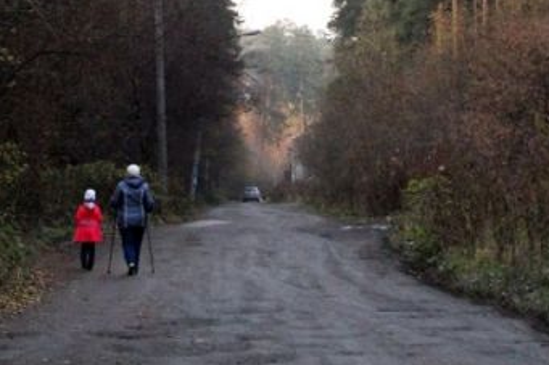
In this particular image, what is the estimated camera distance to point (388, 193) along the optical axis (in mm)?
36508

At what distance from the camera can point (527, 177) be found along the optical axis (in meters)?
15.7

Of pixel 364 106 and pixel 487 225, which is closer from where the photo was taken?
pixel 487 225

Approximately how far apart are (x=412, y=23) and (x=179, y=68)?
1983 centimetres

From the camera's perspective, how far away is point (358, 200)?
4154 centimetres

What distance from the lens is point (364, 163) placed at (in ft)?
130

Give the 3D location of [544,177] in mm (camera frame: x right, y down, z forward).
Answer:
(3951, -72, 15295)

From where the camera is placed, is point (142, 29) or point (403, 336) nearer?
point (403, 336)

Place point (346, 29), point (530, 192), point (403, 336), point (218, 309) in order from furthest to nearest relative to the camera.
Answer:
point (346, 29) → point (530, 192) → point (218, 309) → point (403, 336)

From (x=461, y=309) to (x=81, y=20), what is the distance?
11589 millimetres

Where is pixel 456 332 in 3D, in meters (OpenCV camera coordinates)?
(1.95, 1.61, 11.29)

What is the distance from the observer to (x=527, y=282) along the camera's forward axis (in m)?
14.3

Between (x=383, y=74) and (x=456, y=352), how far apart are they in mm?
34232

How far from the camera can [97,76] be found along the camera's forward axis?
26.7 meters

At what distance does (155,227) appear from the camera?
3010 centimetres

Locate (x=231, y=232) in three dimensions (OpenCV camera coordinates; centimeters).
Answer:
(-114, 130, 2737)

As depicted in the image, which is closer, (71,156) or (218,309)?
(218,309)

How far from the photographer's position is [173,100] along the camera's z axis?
1607 inches

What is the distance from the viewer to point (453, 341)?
415 inches

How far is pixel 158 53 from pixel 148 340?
23.7m

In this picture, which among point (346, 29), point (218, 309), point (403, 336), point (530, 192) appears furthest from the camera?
point (346, 29)

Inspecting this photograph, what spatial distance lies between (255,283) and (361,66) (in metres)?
33.4

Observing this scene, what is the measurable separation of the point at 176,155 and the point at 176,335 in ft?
118
